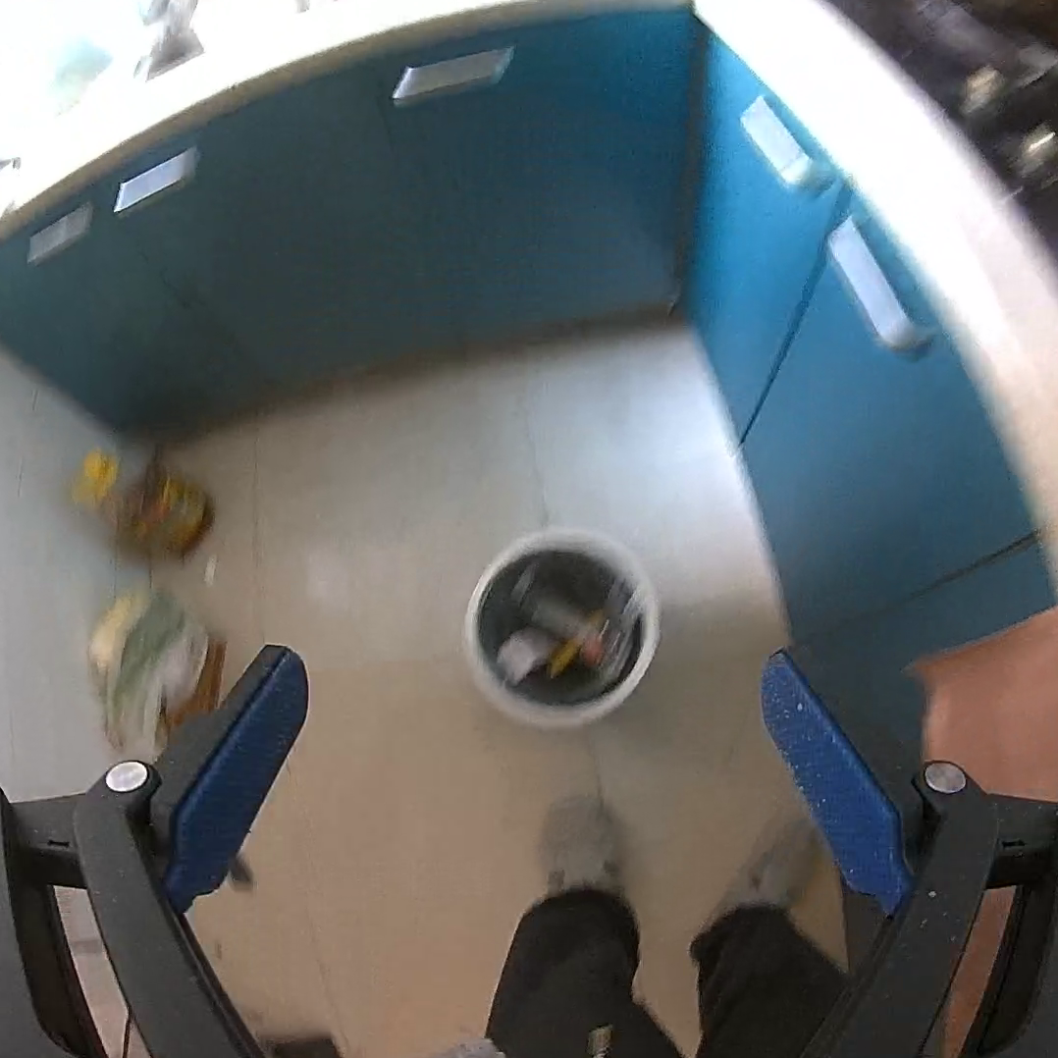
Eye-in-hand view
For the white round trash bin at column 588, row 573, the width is 25cm.
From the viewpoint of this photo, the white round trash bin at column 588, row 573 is 80cm away.
